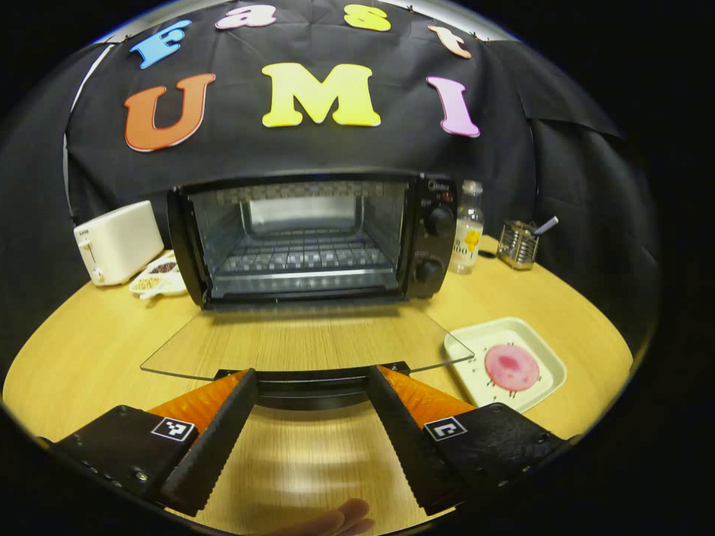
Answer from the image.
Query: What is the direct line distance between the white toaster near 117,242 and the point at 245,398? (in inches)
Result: 17.1
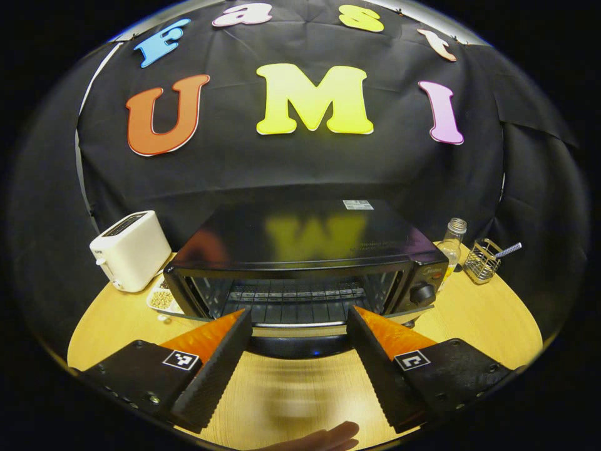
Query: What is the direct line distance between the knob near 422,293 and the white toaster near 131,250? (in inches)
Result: 20.5
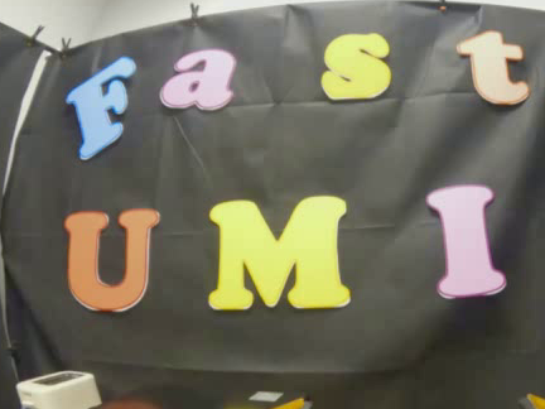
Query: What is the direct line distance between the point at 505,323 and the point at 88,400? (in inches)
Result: 44.1
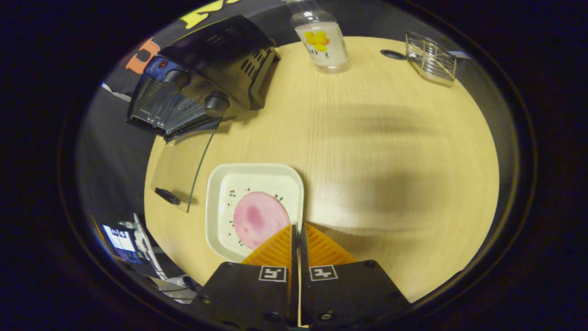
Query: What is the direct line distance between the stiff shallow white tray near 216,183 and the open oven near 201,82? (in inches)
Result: 6.3
